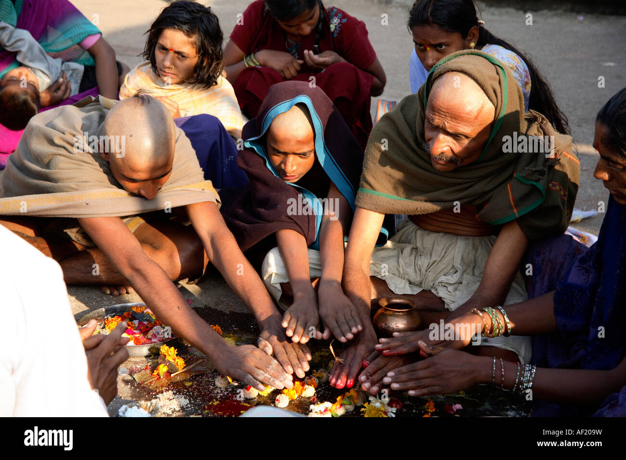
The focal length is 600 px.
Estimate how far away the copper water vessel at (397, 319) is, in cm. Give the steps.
Opposite edges: (372, 319), (422, 319)
Physical size ≈ 28.0 cm
Apparent size = 422 - 372 = 50 px
Distance from the camera = focal length · physical size / apparent size = 600 · 28.0 / 50 = 336.0 cm
